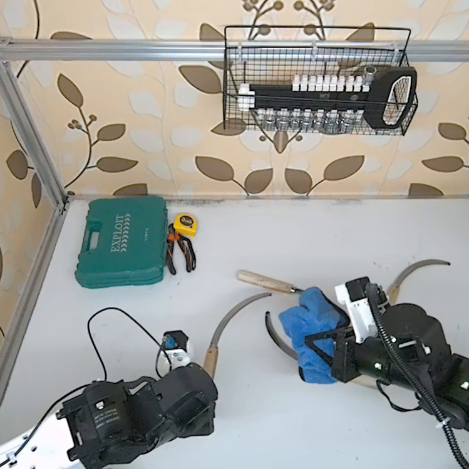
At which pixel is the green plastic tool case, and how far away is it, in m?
(124, 240), 1.075 m
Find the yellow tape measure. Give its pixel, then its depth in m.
(185, 223), 1.147 m
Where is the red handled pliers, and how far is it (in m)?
(173, 237), 1.134 m
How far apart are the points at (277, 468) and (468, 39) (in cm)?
92.1
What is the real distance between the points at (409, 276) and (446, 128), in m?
0.365
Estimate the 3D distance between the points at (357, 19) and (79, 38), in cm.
55.6
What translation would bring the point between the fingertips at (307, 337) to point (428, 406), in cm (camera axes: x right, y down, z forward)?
12.1, 4.3, -20.0
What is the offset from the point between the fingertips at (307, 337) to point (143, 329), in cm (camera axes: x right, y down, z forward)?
-24.4, -3.1, -9.9
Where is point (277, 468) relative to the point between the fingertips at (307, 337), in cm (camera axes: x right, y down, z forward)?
-4.1, 27.0, 11.4
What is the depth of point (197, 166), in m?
1.190
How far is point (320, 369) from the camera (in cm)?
72.5
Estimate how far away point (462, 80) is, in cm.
97.5
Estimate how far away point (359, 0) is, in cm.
86.7
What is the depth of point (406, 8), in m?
0.880
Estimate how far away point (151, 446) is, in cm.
52.6
